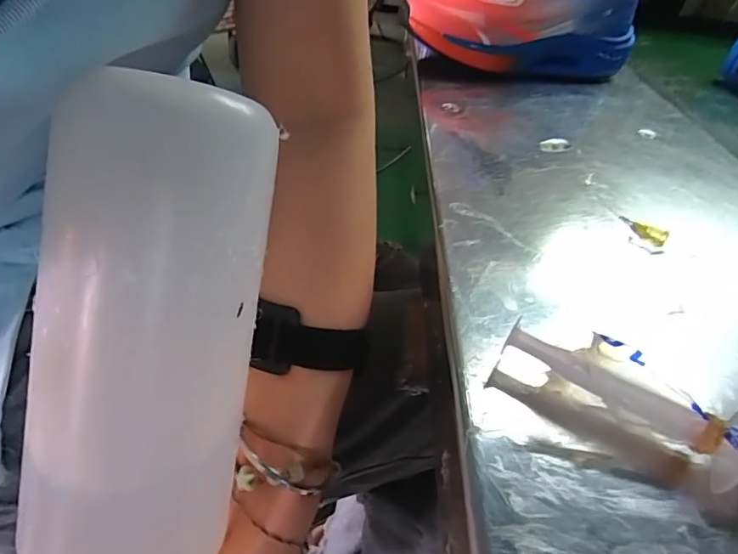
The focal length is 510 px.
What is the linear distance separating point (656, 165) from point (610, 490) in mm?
277

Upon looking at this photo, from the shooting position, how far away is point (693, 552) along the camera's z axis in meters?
0.147

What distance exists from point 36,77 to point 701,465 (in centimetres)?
24.7

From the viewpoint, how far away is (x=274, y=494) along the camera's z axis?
0.804ft

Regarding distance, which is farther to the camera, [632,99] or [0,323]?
[632,99]

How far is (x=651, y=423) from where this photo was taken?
171mm

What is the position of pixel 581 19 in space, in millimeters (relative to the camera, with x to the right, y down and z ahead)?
(187, -229, 466)

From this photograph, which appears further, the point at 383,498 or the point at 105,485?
the point at 383,498

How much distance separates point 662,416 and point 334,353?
0.150 m

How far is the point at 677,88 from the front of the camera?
2.051ft

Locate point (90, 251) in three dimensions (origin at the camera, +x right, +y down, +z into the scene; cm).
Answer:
(-10.9, -1.0, 19.2)

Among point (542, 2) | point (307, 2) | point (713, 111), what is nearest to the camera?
point (307, 2)

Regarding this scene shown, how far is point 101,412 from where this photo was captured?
0.202 m

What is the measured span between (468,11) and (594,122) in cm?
14.7

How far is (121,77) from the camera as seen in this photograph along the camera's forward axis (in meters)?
0.181

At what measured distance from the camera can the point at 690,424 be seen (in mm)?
166

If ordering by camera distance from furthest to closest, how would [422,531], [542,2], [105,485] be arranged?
[542,2] → [422,531] → [105,485]

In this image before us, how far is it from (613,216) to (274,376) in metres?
0.207

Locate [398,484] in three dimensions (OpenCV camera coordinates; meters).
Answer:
(0.021, 0.152, 0.375)

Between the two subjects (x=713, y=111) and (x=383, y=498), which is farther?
(x=713, y=111)

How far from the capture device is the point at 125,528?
204mm

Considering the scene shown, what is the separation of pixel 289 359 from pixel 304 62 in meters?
0.144

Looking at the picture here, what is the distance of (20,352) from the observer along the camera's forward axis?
254 mm
